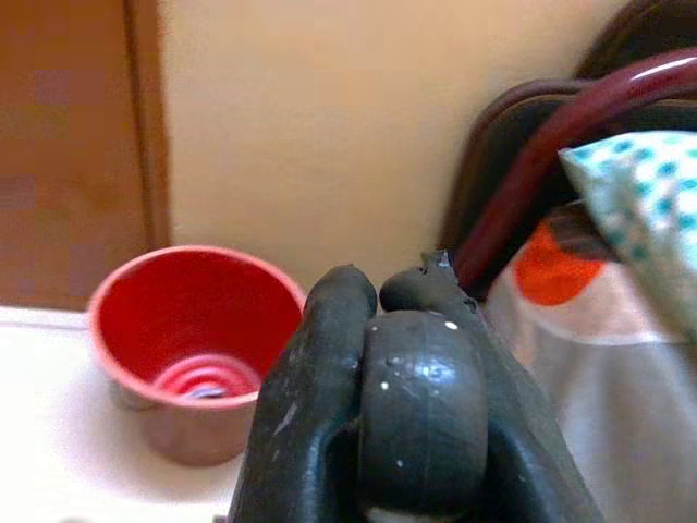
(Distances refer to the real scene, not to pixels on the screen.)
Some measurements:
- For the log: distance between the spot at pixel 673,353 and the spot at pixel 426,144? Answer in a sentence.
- The spot at pixel 673,353 and the spot at pixel 426,144 sit about 39.2 cm from each other.
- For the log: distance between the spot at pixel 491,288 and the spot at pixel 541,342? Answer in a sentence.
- The spot at pixel 491,288 and the spot at pixel 541,342 sit about 14.6 cm from each other.
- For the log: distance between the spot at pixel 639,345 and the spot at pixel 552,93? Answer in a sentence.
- The spot at pixel 639,345 and the spot at pixel 552,93 sit about 32.3 cm from each other.
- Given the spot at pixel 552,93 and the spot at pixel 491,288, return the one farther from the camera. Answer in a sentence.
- Between the spot at pixel 552,93 and the spot at pixel 491,288, the more distant from the lens is the spot at pixel 491,288.
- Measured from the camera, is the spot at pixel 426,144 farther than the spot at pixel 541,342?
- yes
